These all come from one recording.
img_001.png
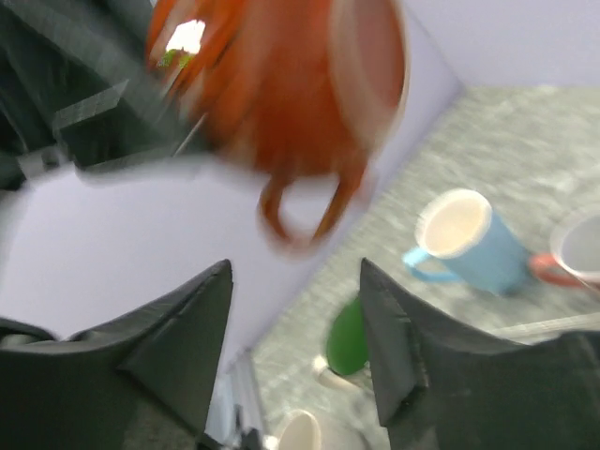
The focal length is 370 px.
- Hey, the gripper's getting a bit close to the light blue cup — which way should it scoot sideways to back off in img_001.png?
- Left
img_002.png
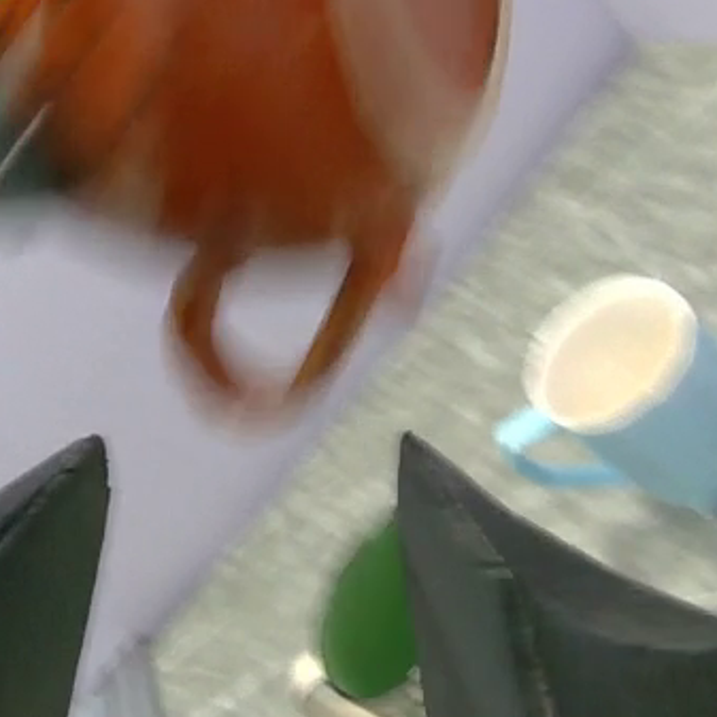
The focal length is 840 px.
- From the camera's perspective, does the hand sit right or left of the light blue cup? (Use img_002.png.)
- Left
